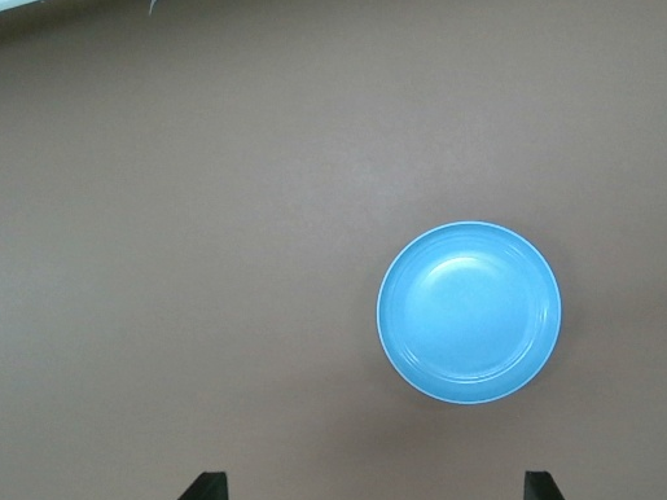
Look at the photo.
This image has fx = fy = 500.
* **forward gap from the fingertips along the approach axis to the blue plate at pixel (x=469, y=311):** 0.392 m
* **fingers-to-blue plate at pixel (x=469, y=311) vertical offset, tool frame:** 0.008 m up
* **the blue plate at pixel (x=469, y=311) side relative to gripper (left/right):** Right
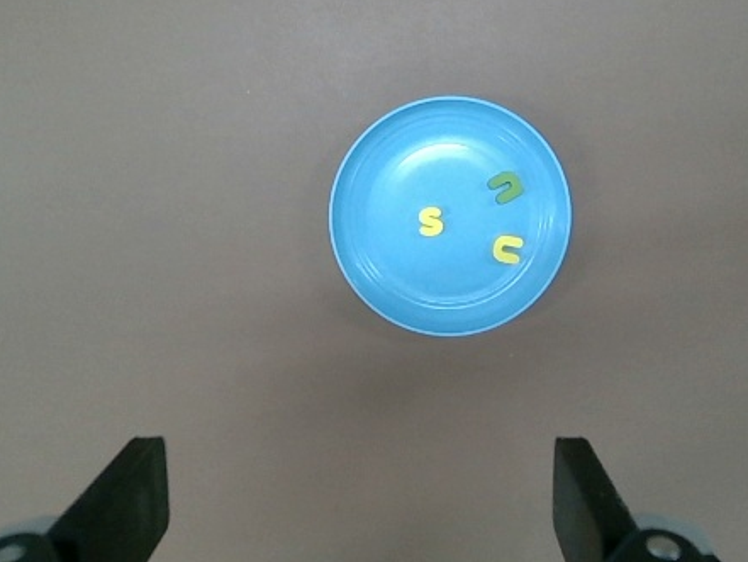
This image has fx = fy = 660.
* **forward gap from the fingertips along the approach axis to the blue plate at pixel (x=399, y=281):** 0.390 m
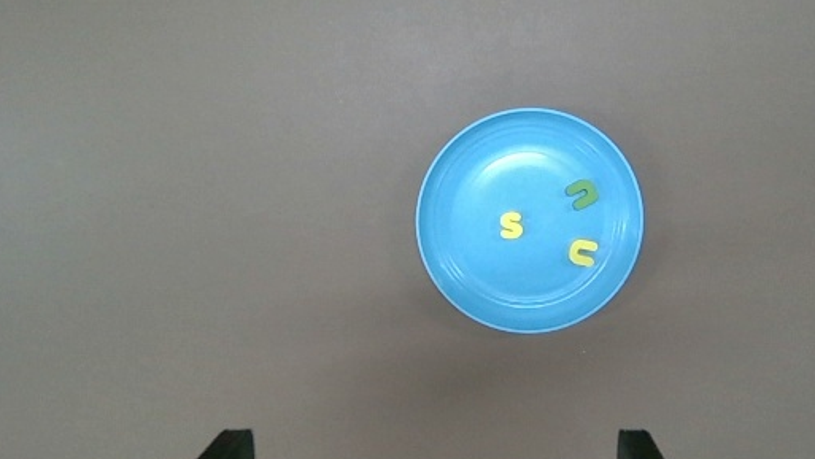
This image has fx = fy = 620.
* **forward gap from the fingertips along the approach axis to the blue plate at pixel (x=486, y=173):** 0.389 m
